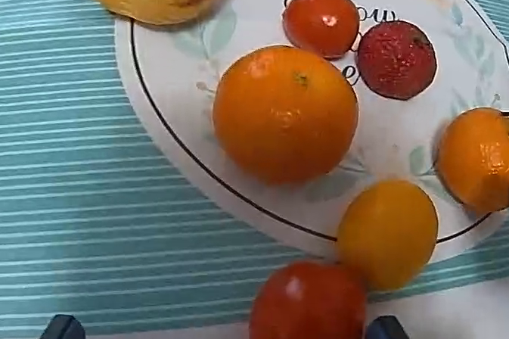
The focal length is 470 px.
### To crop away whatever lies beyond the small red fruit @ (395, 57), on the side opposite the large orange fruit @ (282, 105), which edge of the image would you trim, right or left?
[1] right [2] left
1

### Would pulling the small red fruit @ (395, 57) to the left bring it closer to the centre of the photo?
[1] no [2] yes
2

